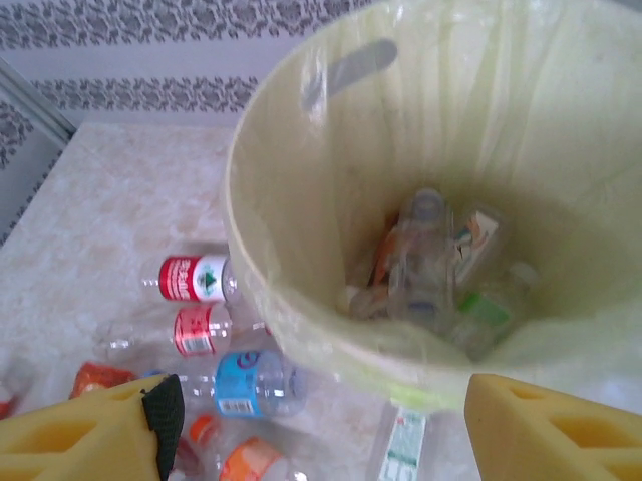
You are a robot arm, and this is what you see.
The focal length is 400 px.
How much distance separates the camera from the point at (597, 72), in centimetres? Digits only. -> 25.5
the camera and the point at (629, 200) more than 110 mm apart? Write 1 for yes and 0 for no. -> 1
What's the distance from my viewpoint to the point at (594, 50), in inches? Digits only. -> 9.8
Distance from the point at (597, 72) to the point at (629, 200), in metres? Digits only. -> 0.086
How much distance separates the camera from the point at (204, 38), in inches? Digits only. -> 21.2
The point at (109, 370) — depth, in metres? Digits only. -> 0.466
